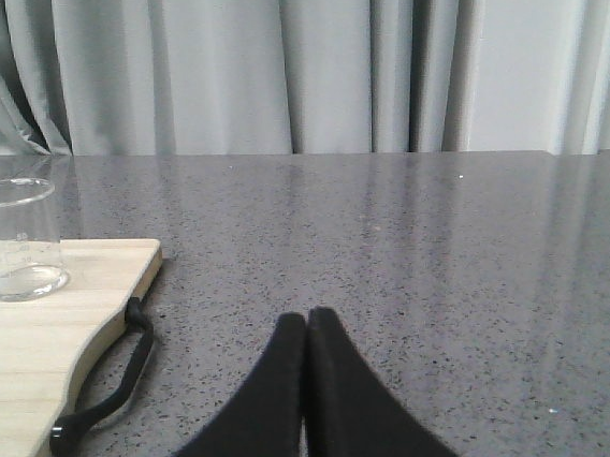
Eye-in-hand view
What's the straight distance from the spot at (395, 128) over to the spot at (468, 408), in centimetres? 51.5 centimetres.
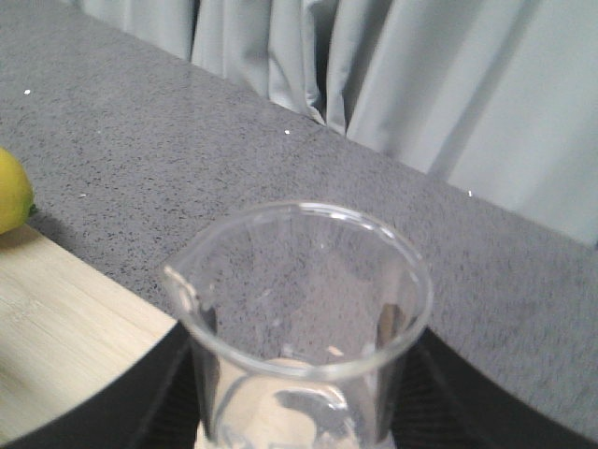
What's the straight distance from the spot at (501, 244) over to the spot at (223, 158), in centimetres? 28.4 centimetres.
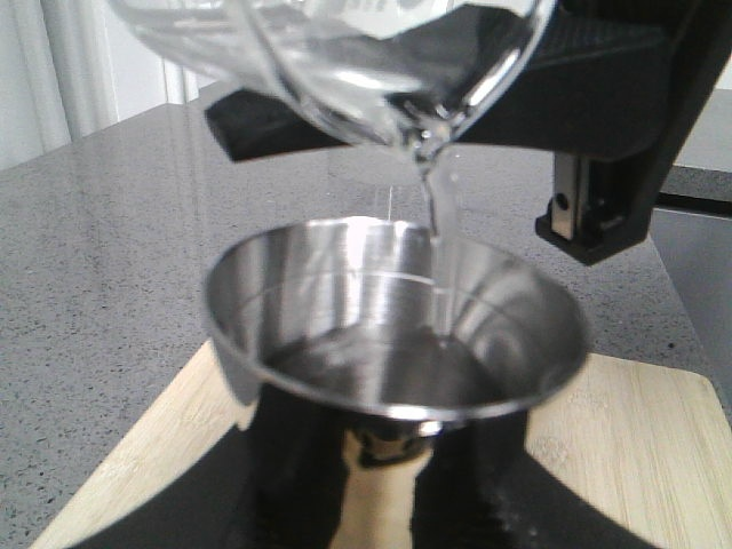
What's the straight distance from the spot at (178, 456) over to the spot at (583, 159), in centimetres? 21.2 centimetres.
